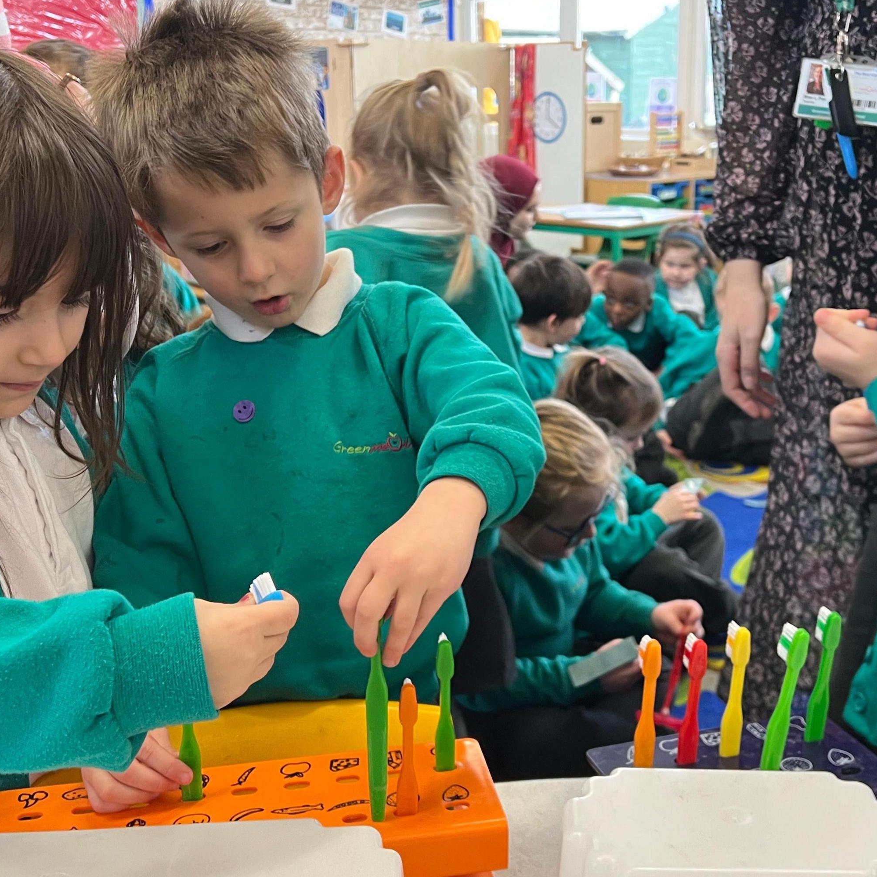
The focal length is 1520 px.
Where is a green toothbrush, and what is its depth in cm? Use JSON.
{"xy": [376, 729], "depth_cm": 87.5}
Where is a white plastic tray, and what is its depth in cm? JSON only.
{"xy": [106, 852], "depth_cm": 82.1}
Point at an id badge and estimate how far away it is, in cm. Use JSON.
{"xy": [858, 91], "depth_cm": 140.9}
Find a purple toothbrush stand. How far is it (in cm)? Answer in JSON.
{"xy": [794, 756], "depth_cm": 98.5}
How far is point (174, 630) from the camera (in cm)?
76.8
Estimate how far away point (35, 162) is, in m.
0.877
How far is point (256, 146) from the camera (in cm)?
106.0
